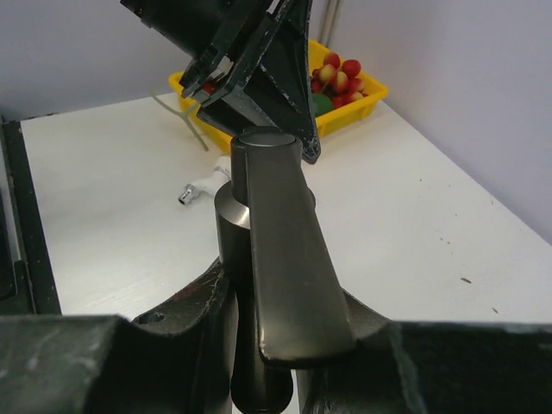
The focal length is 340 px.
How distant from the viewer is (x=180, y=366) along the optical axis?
0.050 meters

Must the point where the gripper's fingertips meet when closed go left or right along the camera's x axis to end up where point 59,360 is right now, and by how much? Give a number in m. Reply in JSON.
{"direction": "left", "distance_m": 0.017}

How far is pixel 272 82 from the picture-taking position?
0.683 feet

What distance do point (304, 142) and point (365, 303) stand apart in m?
0.295

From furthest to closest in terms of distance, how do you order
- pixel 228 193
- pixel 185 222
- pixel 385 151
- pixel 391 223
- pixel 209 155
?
1. pixel 385 151
2. pixel 209 155
3. pixel 391 223
4. pixel 185 222
5. pixel 228 193

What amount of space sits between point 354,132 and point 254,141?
0.635 meters

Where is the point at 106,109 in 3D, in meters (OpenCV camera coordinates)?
(-0.317, -0.188, 0.627)

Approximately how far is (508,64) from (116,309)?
67.6 centimetres

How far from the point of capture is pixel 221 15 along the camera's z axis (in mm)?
199

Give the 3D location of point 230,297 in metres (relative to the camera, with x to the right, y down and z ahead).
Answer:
(-0.014, 0.027, 0.103)

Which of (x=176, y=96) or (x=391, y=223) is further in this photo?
(x=176, y=96)

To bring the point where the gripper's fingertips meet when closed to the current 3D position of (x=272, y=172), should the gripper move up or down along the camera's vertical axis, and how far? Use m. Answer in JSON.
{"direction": "up", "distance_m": 0.029}

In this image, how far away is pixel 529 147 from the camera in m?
0.548

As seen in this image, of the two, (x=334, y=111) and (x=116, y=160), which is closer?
(x=116, y=160)

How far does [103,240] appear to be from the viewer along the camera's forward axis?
457 mm

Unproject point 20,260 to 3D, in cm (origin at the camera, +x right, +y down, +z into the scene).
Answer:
(-32.3, 6.5, 42.2)

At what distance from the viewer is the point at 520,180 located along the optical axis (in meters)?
0.577

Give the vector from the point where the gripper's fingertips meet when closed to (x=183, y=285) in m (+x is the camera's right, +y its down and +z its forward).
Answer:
(-0.115, 0.076, 0.284)

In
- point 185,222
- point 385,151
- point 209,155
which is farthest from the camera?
point 385,151

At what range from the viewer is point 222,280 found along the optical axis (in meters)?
0.103

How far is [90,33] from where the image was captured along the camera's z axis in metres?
0.593

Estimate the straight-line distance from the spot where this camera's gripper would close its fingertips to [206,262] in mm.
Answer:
324

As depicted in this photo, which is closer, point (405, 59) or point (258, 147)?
point (258, 147)

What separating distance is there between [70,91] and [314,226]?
0.747 m

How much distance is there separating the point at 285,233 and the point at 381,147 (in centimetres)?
65.0

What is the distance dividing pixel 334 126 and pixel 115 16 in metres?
0.442

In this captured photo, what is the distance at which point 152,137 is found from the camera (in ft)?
1.952
